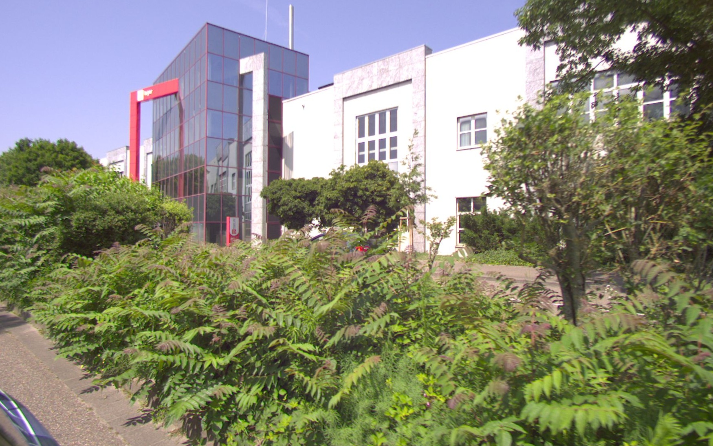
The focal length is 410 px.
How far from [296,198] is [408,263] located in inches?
850

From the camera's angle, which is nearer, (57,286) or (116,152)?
(57,286)

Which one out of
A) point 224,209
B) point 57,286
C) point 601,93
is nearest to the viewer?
point 601,93

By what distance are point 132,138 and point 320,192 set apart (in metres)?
29.8

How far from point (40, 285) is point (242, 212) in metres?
29.0

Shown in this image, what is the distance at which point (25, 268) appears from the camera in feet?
21.2

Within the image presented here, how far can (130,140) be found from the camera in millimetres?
42811

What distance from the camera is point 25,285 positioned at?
6.37 metres

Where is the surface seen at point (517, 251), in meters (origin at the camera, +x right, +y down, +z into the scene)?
(6.82, 1.17, 17.47)

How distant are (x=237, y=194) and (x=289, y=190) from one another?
32.5 ft

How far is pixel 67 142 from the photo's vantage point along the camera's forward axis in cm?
5026

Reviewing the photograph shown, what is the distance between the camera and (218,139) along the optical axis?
109 feet

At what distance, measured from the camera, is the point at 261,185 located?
3312 centimetres

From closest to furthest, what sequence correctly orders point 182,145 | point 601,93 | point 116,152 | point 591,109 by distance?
1. point 591,109
2. point 601,93
3. point 182,145
4. point 116,152

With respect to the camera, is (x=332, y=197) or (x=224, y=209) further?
(x=224, y=209)

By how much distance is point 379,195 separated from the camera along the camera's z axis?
22.6 m

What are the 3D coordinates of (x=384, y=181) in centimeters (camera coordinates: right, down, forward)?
(159, -226, 2296)

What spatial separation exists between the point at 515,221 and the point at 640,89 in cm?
1895

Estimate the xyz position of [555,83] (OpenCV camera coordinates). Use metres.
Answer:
(1.19, -0.81, 2.45)

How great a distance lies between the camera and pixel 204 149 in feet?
107

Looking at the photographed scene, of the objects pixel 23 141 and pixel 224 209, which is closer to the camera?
pixel 224 209

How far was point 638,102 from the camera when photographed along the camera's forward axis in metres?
2.47

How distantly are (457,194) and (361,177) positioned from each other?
286 inches
